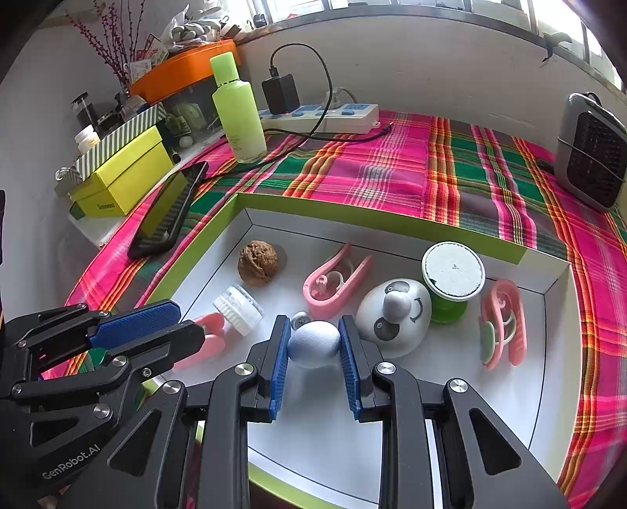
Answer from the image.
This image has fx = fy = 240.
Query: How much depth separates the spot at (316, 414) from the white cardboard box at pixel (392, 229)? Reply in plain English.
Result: Behind the spot at (316, 414), at a greater camera distance, sits the white cardboard box at pixel (392, 229), by 33 millimeters.
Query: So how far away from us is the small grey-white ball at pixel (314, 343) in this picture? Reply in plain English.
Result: The estimated depth of the small grey-white ball at pixel (314, 343) from the camera is 102 millimeters.
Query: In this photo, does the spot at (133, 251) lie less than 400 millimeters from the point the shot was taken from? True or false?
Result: True.
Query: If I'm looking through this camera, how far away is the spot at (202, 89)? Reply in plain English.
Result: The scene depth at the spot at (202, 89) is 371 millimeters.
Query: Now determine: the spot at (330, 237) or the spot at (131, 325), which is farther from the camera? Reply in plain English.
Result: Measured from the camera, the farther of the spot at (330, 237) and the spot at (131, 325) is the spot at (330, 237).
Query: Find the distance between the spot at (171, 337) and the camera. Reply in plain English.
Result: The range from the camera to the spot at (171, 337) is 96 millimeters.
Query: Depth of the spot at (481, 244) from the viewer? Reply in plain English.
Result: The z-distance from the camera to the spot at (481, 244) is 111 millimeters.
